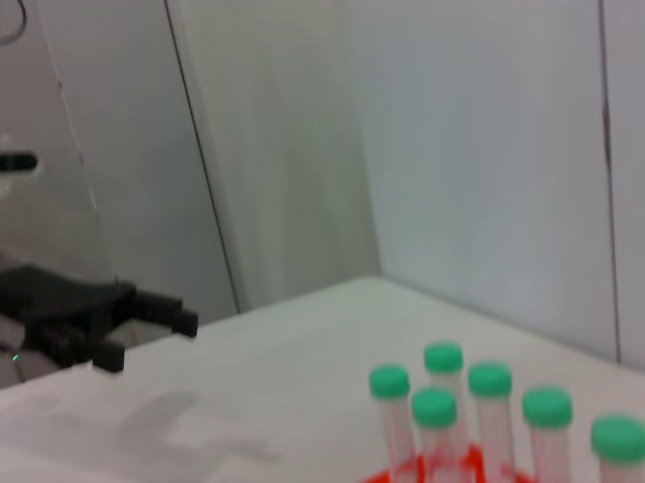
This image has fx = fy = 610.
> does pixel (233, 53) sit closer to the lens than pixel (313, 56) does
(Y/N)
N.
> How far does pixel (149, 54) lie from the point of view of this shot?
Approx. 1.50 m.
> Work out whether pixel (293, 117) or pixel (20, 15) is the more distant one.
Pixel (20, 15).
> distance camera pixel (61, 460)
Approx. 0.55 m.
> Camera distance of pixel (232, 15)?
Approx. 1.23 m.
